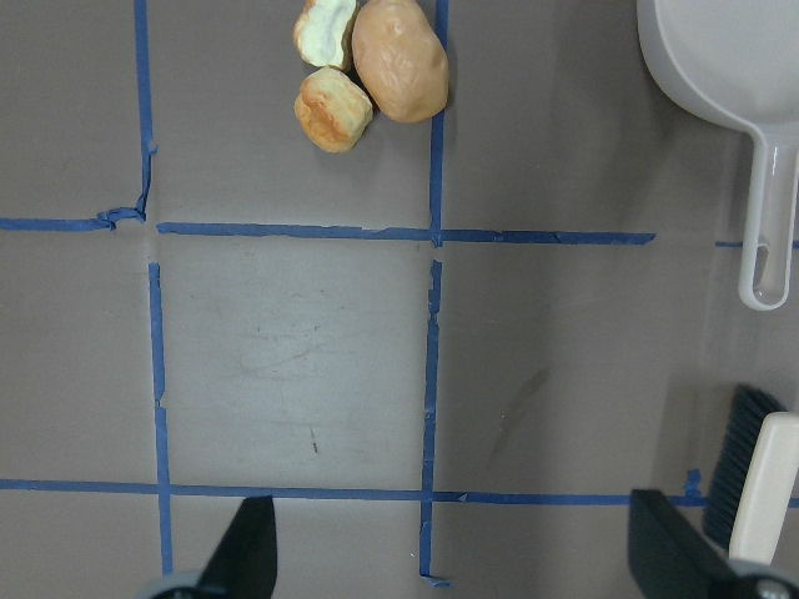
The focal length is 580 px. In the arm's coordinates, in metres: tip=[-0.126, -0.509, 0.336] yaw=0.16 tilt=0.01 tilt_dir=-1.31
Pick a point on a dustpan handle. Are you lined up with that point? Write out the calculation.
Dustpan handle: at (772, 187)
Spot straight below the gripper: (419, 319)
Error right in the picture ≈ 0.253 m
Error up in the picture ≈ 0.102 m
Picture right, in the arm's axes = (cos(yaw), sin(yaw)) = (cos(0.16), sin(0.16)) = (0.987, 0.159)
Picture up, in the arm's axes = (-sin(yaw), cos(yaw)) = (-0.159, 0.987)
Move = error right · picture right + error up · picture up = 0.253 · (0.987, 0.159) + 0.102 · (-0.159, 0.987) = (0.233, 0.141) m
Goal = tip + move = (-0.126, -0.509) + (0.233, 0.141) = (0.107, -0.368) m
Distance to move = √(0.233² + 0.141²) = 0.272 m
Lined up (within 0.02 m)? 0.272 ≥ 0.02, so no
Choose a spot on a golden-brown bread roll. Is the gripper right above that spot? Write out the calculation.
Golden-brown bread roll: at (397, 53)
Spot straight below the gripper: (419, 319)
Error right in the picture ≈ -0.014 m
Error up in the picture ≈ 0.201 m
Picture right, in the arm's axes = (cos(yaw), sin(yaw)) = (cos(0.16), sin(0.16)) = (0.987, 0.159)
Picture up, in the arm's axes = (-sin(yaw), cos(yaw)) = (-0.159, 0.987)
Move = error right · picture right + error up · picture up = -0.014 · (0.987, 0.159) + 0.201 · (-0.159, 0.987) = (-0.046, 0.196) m
Goal = tip + move = (-0.126, -0.509) + (-0.046, 0.196) = (-0.172, -0.313) m
Distance to move = √((-0.046)² + 0.196²) = 0.201 m
Lined up (within 0.02 m)? 0.201 ≥ 0.02, so no
